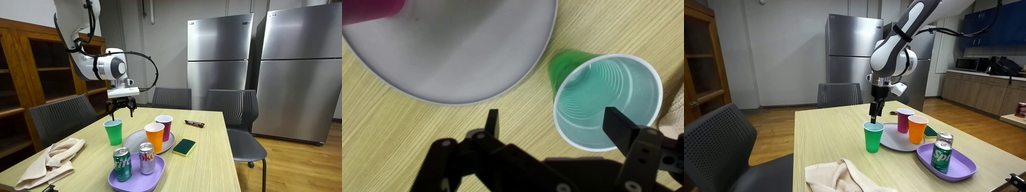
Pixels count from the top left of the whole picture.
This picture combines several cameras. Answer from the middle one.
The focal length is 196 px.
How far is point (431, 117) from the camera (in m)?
0.303
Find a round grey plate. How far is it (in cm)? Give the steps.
Position in the image: (462, 69)
Endpoints: (354, 52), (542, 52)
Size in the image = 542 − 354 = 188 px
True size ≈ 24.5 cm
Depth = focal length × true size / size in the image = 196 × 24.5 / 188 = 25.5 cm
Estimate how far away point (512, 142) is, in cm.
32.1
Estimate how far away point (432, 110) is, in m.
0.298
